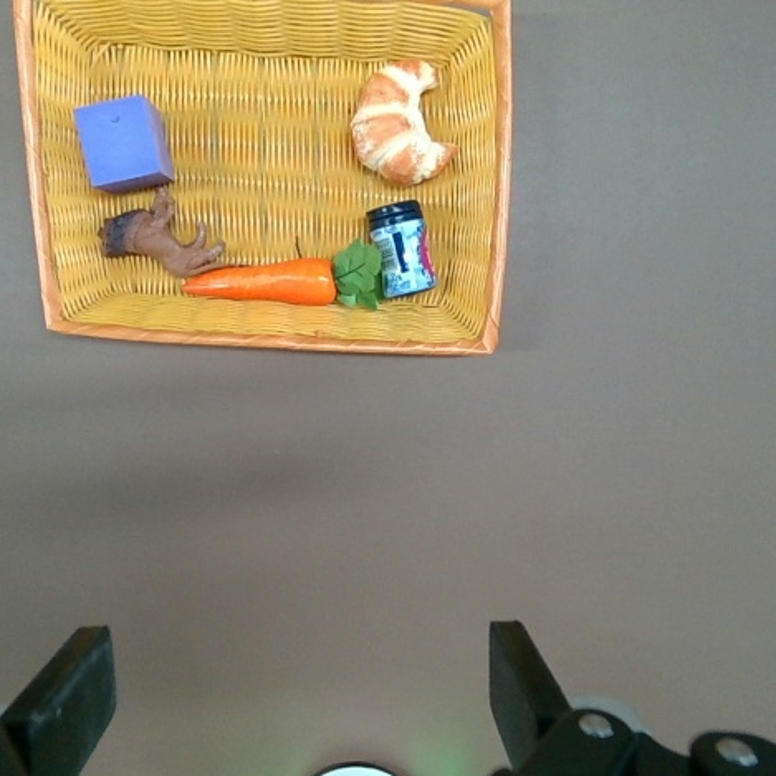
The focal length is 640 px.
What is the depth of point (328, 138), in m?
0.579
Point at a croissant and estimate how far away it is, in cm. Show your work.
Position in the image: (396, 148)
Edge pixels: (383, 67), (415, 184)
Size in pixels = √((415 - 383)² + (184 - 67)²) = 121 px
Real size ≈ 9.8 cm
Depth = focal length · real size / size in pixels = 640 · 9.8 / 121 = 51.8 cm
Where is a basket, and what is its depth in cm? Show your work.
Position in the image: (255, 81)
Edge pixels: (30, 177), (508, 177)
Size in pixels = 508 - 30 = 478 px
Real size ≈ 39.4 cm
Depth = focal length · real size / size in pixels = 640 · 39.4 / 478 = 52.8 cm
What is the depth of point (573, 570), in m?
0.654
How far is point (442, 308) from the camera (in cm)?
60.2
